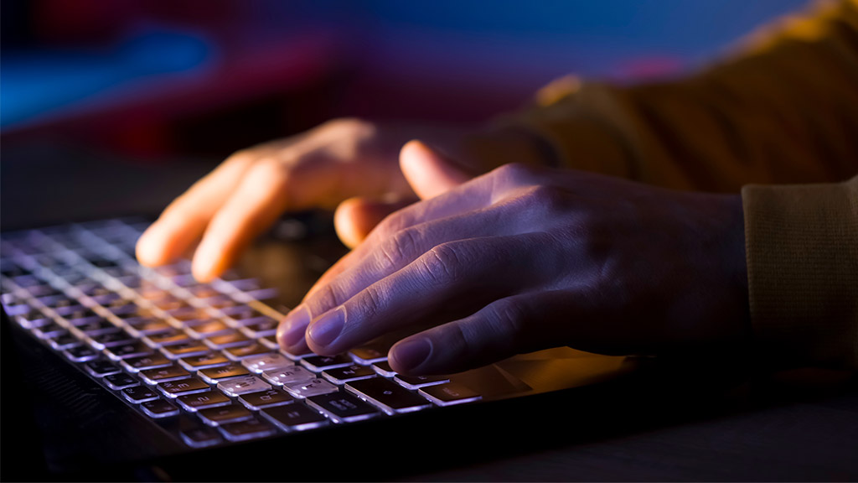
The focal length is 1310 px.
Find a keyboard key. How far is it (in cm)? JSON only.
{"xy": [387, 395], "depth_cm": 39.8}
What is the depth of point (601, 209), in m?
0.459
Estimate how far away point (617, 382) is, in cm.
40.1
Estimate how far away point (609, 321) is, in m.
0.427
